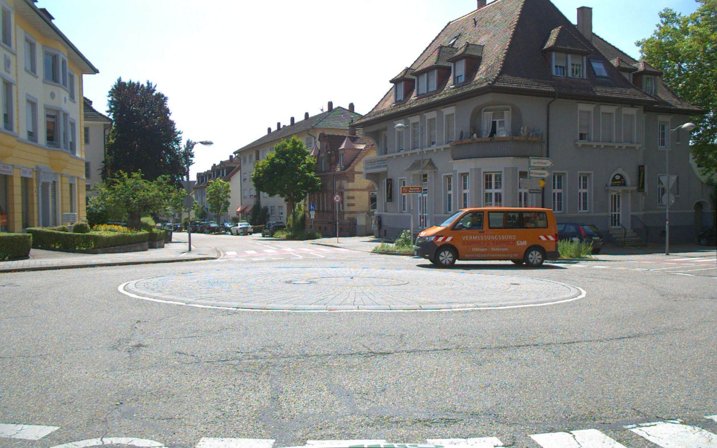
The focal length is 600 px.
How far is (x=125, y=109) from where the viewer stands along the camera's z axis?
52874 mm

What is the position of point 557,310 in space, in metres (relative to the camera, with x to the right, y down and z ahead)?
(3.03, 1.35, 9.49)

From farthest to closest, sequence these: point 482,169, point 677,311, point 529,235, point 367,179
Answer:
point 367,179 → point 482,169 → point 529,235 → point 677,311

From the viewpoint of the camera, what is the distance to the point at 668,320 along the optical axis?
9.00 m

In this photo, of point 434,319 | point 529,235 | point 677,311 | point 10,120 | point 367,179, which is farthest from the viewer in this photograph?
point 367,179

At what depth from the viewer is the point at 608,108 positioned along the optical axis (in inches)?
1416

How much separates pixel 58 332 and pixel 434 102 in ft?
99.1

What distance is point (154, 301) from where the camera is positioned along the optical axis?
1029 cm

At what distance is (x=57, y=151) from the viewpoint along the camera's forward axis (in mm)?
34417

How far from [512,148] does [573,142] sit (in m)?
5.16

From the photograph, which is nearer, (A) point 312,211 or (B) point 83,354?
(B) point 83,354

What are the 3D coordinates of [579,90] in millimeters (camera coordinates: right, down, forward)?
(12231, -7049, 34317)

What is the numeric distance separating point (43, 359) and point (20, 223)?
85.8ft

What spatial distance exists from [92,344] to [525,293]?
7.85 meters

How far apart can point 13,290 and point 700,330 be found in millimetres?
12662

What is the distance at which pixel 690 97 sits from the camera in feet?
150

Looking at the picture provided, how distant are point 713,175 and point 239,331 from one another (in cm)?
5334

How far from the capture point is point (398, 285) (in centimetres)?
1322

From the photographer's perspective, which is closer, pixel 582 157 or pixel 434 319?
pixel 434 319

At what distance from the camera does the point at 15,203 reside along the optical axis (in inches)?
1123

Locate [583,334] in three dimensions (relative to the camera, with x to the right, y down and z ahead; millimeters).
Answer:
(2786, 1385, 7665)

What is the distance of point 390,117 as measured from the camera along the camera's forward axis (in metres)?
41.5

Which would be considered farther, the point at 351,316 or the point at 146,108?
the point at 146,108
